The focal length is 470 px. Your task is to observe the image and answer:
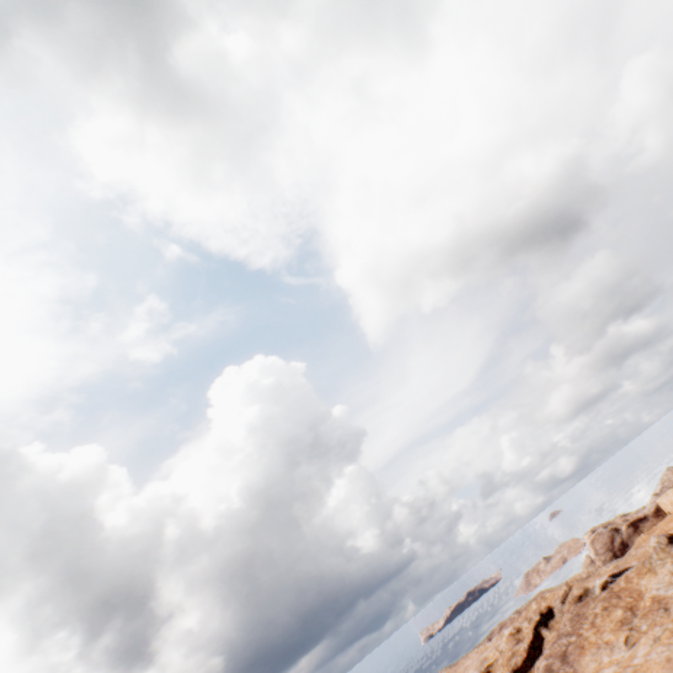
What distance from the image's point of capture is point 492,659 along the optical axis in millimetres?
56158

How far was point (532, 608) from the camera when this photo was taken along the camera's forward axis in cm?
6070

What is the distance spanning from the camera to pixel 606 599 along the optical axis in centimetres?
4144

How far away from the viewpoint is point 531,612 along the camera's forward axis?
5907 centimetres

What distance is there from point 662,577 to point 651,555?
3.80 metres

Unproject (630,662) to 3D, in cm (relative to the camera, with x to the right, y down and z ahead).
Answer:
(1905, 2109, 2665)

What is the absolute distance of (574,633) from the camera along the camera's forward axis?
38.8m

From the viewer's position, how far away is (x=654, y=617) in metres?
33.2

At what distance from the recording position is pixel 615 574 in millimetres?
47155

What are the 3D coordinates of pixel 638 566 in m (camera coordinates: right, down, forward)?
(31.76, 24.11, 43.70)

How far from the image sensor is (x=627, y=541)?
7206 cm

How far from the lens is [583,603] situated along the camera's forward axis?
43310 millimetres

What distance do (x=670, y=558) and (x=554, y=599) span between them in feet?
79.8

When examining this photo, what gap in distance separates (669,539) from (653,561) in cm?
269

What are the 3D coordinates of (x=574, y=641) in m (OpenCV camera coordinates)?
(21.23, 27.10, 37.16)
